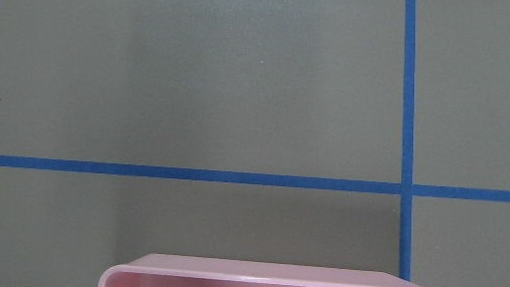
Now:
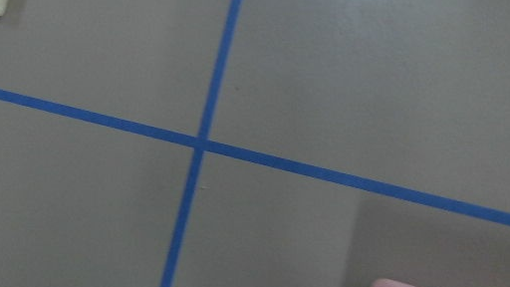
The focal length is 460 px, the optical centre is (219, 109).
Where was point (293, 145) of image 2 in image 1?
[57, 145]
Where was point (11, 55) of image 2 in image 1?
out of view
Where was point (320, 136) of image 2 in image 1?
[81, 131]
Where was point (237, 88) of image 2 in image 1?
out of view
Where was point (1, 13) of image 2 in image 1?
out of view
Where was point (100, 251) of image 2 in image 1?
out of view
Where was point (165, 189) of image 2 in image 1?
out of view
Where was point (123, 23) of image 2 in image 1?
out of view
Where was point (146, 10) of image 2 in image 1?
out of view
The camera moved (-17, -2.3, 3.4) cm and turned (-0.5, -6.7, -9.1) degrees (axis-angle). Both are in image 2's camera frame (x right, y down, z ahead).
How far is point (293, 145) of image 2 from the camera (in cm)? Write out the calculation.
Same point in image 1: (57, 145)
Lens distortion: small
Without the rotation = (57, 145) rotated by (0.5, 6.7, 9.1) degrees = (112, 119)
Shift in x = 112 - 293 = -181 px
Pixels from centre = 112 - 219 = -107 px
Depth = (focal length * move right - pixels from centre * move ahead) / shift = (460 * (-17) - (-107) * 3.4) / (-181) = (-7820 - (-363.8)) / (-181) = -7456.2 / (-181) = 41.2 cm
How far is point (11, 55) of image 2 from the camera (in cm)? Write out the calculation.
Same point in image 1: out of view, so can't triangulate
Depth ≈ 46.5 cm
